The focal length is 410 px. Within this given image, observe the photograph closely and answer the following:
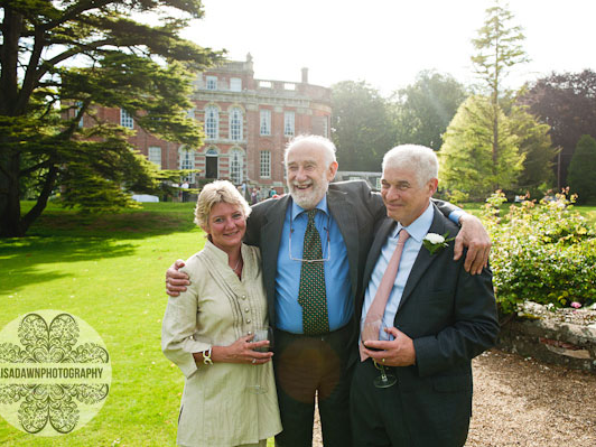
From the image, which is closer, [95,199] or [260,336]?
[260,336]

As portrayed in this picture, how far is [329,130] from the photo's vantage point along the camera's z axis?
43.5m

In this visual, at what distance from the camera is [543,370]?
4.64 m

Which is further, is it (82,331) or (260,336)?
(82,331)

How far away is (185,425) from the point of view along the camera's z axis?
2.36m

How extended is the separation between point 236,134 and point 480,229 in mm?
38853

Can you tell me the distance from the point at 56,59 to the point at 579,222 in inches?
762

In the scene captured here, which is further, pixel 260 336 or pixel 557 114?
pixel 557 114

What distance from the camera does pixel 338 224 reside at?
277cm

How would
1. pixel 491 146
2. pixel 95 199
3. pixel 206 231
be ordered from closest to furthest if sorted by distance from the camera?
pixel 206 231 → pixel 95 199 → pixel 491 146

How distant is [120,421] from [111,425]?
0.08 metres

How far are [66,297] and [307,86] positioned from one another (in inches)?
1451

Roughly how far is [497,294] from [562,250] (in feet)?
4.47

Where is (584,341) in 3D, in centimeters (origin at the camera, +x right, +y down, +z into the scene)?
(316, 130, 450)

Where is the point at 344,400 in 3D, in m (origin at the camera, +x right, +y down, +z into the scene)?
(0.30, 1.15, 2.66)

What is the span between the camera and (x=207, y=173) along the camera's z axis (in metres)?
39.5

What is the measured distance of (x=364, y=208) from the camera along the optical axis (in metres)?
2.96

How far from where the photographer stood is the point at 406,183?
2.30 metres

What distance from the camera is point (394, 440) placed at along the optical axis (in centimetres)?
218

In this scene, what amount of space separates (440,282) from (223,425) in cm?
147

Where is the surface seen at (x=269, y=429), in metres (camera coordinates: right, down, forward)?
(-0.17, 1.26, 2.49)

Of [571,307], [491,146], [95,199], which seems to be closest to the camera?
[571,307]

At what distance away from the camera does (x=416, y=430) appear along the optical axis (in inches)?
83.8
